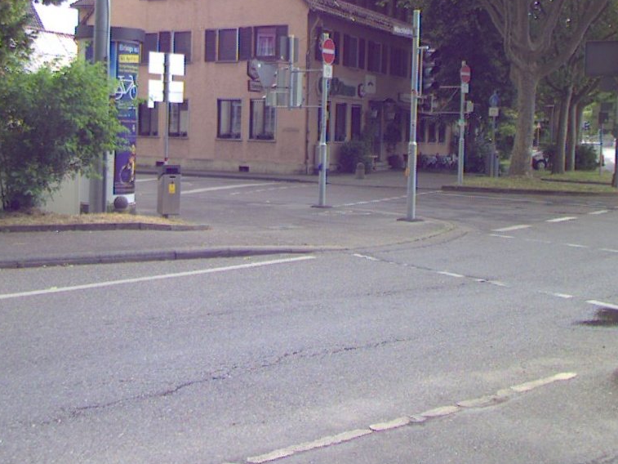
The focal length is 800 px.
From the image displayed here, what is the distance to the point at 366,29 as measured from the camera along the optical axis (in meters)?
37.3

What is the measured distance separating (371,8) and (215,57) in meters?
9.41

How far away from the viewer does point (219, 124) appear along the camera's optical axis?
34422 millimetres

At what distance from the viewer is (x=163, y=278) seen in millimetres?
8364

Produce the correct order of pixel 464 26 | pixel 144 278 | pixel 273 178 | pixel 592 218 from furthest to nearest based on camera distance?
pixel 464 26 → pixel 273 178 → pixel 592 218 → pixel 144 278

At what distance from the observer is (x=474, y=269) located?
997cm

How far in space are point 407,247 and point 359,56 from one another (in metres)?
26.5

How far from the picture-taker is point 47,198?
45.1ft

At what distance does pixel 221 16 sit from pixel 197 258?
25462mm

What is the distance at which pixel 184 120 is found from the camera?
114ft

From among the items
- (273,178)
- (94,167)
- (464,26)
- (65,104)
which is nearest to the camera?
(65,104)

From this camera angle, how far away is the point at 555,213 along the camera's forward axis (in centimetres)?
1808

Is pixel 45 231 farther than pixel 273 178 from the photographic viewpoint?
No

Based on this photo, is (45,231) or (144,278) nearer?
(144,278)

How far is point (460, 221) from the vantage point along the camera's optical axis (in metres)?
15.6

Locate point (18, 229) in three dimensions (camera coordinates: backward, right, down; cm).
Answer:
(-1039, -386, -2)

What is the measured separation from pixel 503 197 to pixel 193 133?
16061mm

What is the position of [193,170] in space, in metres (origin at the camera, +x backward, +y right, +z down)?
(-30.73, -4.47, -2.26)

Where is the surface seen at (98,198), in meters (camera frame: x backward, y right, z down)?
(-14.45, -3.87, -0.56)

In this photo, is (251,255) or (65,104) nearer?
(251,255)

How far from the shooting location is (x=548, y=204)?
20.8 metres

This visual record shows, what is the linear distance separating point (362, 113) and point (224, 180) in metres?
13.4

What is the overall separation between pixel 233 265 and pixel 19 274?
2451 mm
